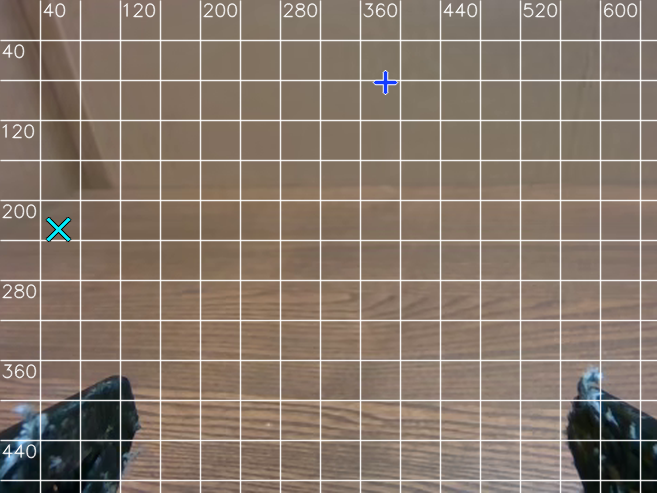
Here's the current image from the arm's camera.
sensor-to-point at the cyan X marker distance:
610 mm
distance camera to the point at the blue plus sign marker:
560 mm
